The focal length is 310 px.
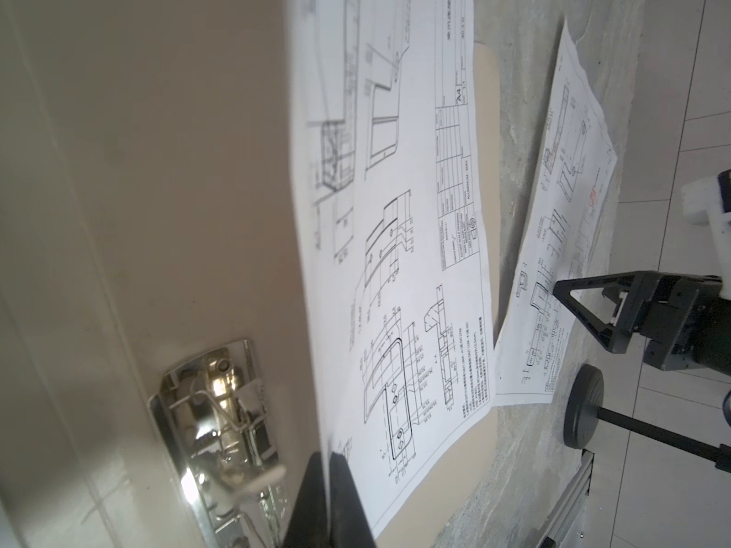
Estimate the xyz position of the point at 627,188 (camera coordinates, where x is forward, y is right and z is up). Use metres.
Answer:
(0.539, 0.399, 0.121)

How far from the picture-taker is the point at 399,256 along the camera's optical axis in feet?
0.518

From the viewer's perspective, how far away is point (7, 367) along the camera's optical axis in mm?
62

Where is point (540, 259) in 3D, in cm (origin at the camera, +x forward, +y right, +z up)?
(30.9, 16.0, 1.1)

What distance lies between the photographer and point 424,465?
0.659ft

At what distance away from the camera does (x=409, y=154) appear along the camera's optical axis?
154 millimetres

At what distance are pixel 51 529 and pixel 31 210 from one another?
3.18 inches

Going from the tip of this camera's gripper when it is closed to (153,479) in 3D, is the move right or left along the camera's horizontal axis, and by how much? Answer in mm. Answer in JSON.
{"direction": "left", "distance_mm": 55}

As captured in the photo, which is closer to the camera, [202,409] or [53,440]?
[53,440]

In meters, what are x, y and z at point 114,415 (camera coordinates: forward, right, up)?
(0.078, -0.073, -0.039)

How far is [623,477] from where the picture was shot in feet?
1.914

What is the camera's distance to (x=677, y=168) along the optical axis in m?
0.504

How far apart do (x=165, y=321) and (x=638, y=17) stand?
1.950 ft

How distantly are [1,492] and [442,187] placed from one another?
0.658ft

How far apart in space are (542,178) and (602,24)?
0.181 m

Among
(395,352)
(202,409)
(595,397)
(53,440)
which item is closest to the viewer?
(53,440)

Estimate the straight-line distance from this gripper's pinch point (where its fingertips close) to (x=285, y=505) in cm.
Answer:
5.6

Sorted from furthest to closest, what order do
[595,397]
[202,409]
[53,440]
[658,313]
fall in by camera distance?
1. [595,397]
2. [658,313]
3. [202,409]
4. [53,440]

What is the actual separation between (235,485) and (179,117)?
11.9 cm

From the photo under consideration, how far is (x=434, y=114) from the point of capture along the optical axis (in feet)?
0.543

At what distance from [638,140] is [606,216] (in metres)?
0.150

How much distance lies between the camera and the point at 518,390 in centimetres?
31.0

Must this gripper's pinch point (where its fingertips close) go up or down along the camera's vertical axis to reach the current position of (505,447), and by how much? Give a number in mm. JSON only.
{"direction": "down", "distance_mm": 102}

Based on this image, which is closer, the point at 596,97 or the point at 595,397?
the point at 596,97

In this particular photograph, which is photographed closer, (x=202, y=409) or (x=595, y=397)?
(x=202, y=409)

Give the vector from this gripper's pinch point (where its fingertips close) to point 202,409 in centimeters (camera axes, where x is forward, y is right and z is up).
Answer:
(0.5, -4.2, 1.2)

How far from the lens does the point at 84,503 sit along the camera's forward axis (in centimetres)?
7.5
